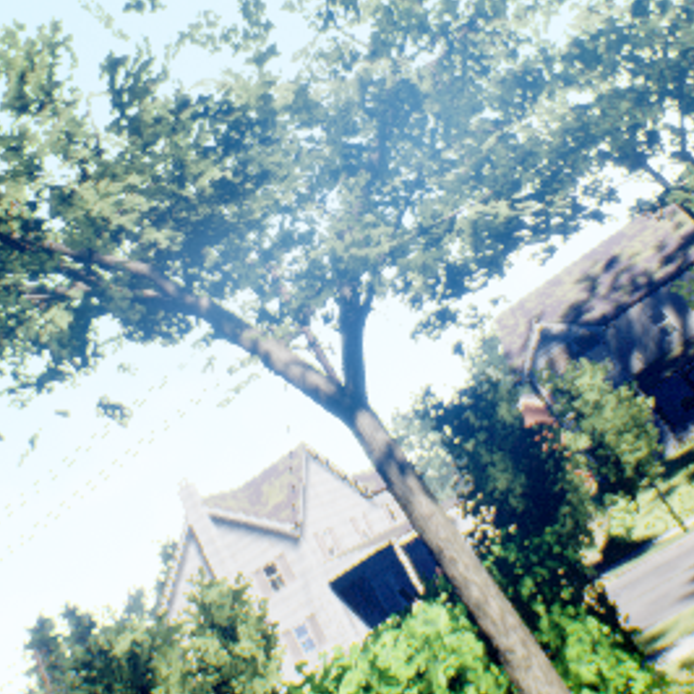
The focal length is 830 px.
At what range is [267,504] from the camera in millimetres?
52239

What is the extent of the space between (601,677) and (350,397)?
560 cm

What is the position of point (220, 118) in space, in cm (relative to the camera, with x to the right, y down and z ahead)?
(-191, -347, 1208)

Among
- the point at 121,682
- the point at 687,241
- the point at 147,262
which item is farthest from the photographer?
the point at 687,241

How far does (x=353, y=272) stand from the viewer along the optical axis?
1058cm

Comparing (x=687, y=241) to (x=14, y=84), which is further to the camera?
(x=687, y=241)

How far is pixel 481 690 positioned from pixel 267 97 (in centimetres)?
799

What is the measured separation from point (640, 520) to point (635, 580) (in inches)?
361

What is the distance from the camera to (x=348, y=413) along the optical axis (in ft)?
37.5

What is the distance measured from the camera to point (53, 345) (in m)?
10.8

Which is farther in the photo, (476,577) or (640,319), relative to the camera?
(640,319)

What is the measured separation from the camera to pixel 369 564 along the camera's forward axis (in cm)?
5345

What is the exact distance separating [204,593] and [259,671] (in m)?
3.53

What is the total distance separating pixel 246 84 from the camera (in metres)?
11.9

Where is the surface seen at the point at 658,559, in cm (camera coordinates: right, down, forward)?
(933, 609, 2686)

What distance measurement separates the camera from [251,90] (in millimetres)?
12362

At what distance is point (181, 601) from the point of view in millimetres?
52176

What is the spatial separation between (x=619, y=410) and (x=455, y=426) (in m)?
11.2

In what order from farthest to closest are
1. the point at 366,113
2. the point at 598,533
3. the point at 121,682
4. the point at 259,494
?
the point at 259,494 > the point at 598,533 > the point at 121,682 > the point at 366,113

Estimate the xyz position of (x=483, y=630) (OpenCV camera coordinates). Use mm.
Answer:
(1580, 3183, 10542)

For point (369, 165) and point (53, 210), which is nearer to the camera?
point (53, 210)

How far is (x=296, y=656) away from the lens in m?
49.0

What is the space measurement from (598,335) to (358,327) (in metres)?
36.0
